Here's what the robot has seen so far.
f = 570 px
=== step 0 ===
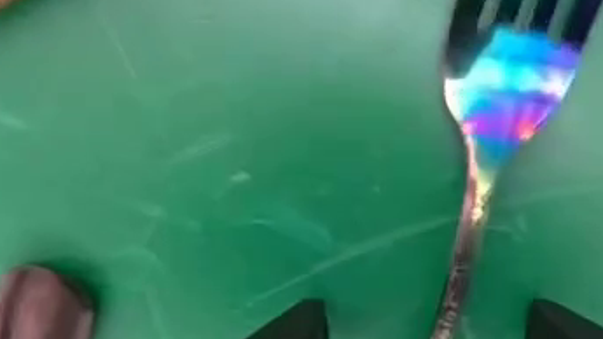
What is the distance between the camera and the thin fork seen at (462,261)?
10.6 centimeters from the camera.
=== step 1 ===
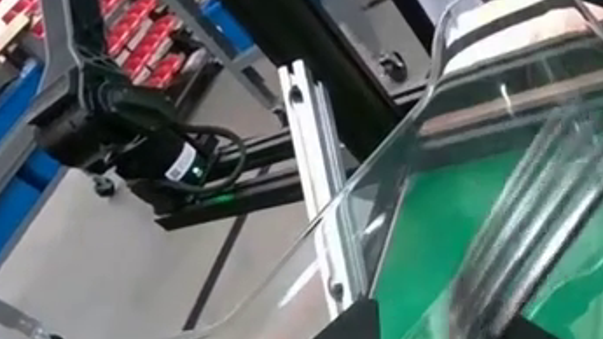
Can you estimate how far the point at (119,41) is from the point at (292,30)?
approx 310.0 centimeters
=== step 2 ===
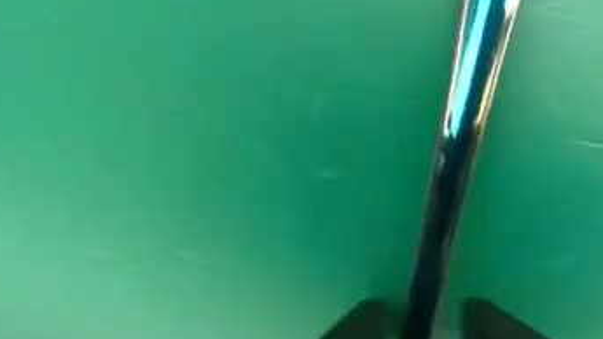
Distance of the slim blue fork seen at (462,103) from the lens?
Depth: 8.5 centimeters.
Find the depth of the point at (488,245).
The depth is 9.7 centimeters.
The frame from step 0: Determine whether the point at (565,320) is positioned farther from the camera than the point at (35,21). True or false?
False
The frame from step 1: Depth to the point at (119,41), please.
Approximately 321.6 centimeters.
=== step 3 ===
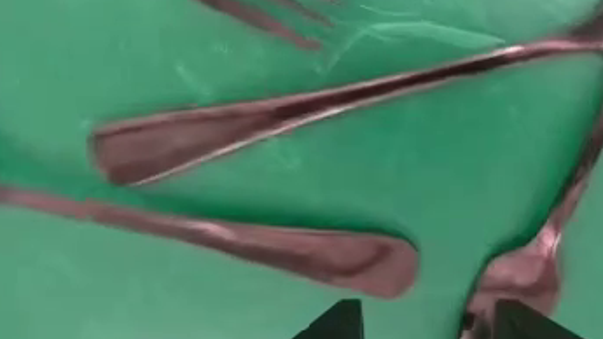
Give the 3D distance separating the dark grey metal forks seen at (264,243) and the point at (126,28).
Best guess: 7.2 centimeters.
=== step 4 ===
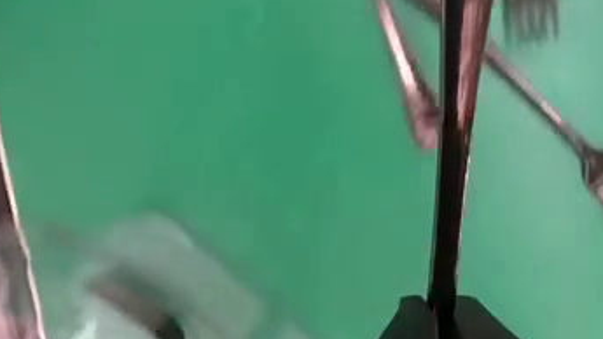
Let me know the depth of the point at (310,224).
Roughly 33.5 centimeters from the viewpoint.
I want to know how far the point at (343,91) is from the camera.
Its depth is about 32.5 centimeters.
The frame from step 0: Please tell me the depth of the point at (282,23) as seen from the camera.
10.5 centimeters from the camera.
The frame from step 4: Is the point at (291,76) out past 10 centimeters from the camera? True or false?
True
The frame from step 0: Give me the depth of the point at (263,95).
I'd estimate 10.7 centimeters.
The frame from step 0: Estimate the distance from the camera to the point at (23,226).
It's 11.5 centimeters away.
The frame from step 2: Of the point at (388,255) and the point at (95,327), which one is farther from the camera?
Looks like the point at (95,327).
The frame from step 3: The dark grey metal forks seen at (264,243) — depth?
Approximately 17.6 centimeters.
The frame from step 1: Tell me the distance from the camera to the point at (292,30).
The depth is 32.5 centimeters.
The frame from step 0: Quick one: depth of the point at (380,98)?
About 10.5 centimeters from the camera.
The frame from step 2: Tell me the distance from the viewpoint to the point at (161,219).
11.3 centimeters from the camera.
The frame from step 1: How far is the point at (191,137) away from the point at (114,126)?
About 8.1 centimeters, straight-line.
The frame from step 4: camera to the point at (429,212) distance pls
The camera is 32.4 centimeters from the point at (429,212).
